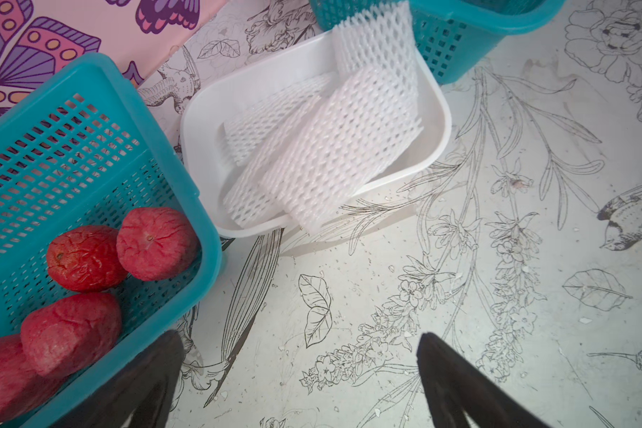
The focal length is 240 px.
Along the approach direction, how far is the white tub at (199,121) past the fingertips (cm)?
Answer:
That'd be 21.3 cm.
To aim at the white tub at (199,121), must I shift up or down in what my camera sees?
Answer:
That's a move up.
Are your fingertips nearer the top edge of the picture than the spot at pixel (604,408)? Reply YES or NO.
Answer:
YES.
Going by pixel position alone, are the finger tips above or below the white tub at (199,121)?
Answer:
In the photo, the finger tips are below the white tub at (199,121).
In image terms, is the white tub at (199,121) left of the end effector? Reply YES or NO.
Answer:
YES
